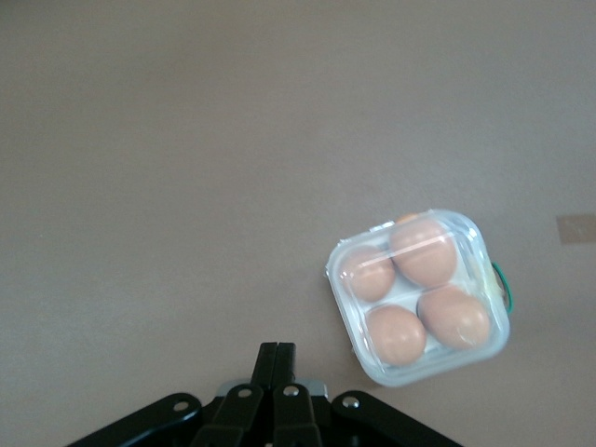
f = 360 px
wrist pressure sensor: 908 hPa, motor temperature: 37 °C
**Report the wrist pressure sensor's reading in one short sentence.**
The wrist pressure sensor reads 908 hPa.

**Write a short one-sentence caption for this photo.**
A clear plastic carton of brown eggs sits on a plain grey-brown surface near a black gripper.

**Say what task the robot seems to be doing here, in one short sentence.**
The gripper seems to be approaching a clear plastic container of eggs, perhaps to pick it up.

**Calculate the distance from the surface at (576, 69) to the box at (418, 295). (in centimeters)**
24.1

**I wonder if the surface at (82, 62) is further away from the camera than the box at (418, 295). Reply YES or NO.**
YES

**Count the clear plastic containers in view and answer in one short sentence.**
There is one clear plastic container in view.

